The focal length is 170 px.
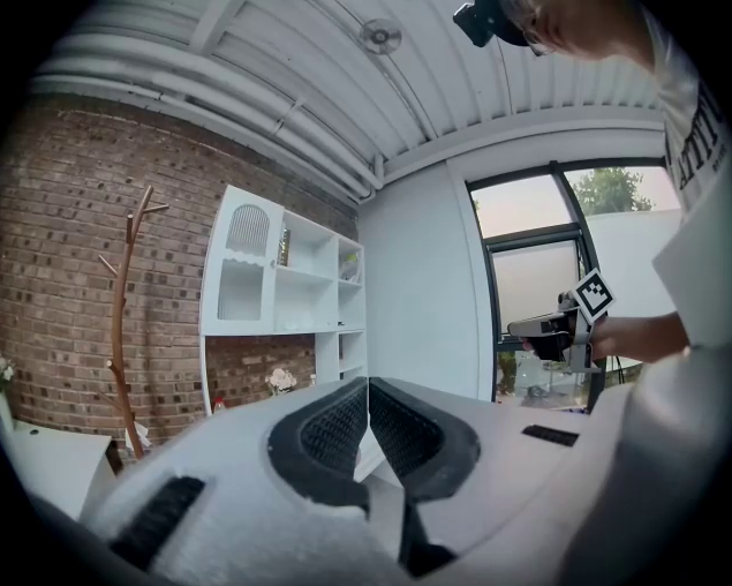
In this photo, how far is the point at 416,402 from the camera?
0.249ft

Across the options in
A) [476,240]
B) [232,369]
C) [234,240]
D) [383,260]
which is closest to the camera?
[234,240]

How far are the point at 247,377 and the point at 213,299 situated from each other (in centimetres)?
57.1

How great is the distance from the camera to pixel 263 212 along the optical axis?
72.6 cm

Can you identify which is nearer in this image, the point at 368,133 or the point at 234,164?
the point at 234,164

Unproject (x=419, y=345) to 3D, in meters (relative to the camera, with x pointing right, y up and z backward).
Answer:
(0.420, -0.416, -1.313)

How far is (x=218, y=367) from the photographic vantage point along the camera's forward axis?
72.3cm

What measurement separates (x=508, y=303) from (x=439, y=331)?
2.067ft

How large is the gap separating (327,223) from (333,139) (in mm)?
706

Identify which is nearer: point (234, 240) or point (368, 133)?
point (234, 240)

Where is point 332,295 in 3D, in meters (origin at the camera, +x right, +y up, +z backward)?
(-0.209, -0.018, -1.071)

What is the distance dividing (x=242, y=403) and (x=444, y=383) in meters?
1.348

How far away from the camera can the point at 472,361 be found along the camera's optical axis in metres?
1.062

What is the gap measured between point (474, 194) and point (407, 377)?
180.4 cm

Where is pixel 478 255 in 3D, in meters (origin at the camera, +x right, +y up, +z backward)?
(0.818, 0.273, -1.118)

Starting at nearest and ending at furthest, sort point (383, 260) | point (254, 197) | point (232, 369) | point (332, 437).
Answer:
point (332, 437), point (254, 197), point (232, 369), point (383, 260)

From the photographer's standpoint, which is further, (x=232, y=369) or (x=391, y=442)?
(x=232, y=369)

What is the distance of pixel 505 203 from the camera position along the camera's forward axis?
1220 millimetres

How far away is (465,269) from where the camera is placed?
117.7cm

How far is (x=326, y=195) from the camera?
154.1cm

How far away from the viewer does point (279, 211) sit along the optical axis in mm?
794

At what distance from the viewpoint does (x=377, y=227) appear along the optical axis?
1.711 meters

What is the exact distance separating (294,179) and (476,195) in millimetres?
1667
